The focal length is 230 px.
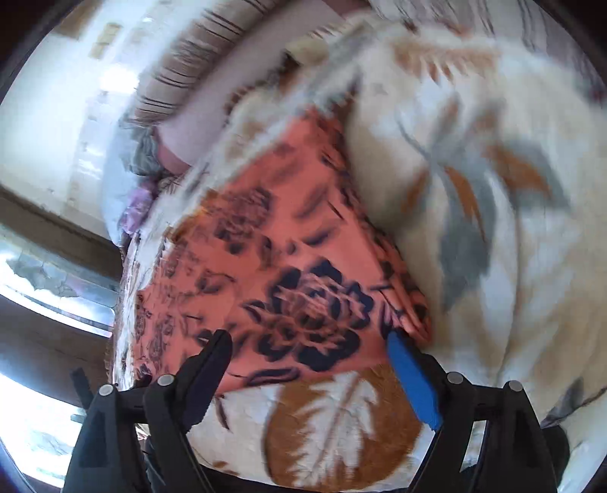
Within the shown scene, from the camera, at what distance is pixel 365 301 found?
111mm

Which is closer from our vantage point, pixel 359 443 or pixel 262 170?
pixel 359 443

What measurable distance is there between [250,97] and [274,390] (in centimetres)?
54.4

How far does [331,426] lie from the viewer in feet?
0.365

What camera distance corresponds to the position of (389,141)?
152mm

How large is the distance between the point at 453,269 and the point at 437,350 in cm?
4.0

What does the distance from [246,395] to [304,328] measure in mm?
86

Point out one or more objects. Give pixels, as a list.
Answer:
- pale wall (49,113)

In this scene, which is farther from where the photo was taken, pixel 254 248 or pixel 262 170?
pixel 262 170

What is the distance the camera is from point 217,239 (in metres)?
0.223

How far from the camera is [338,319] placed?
0.118 meters

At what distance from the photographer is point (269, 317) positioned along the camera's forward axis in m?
0.143

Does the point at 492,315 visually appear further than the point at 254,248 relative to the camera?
No

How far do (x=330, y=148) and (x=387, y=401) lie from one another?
18.1 cm

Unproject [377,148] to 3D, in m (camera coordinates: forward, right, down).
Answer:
(0.159, 0.054, -0.091)

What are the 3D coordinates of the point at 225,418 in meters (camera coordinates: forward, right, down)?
(0.162, -0.071, 0.133)

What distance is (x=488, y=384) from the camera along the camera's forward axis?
7.1 cm

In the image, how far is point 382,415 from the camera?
9.8 cm
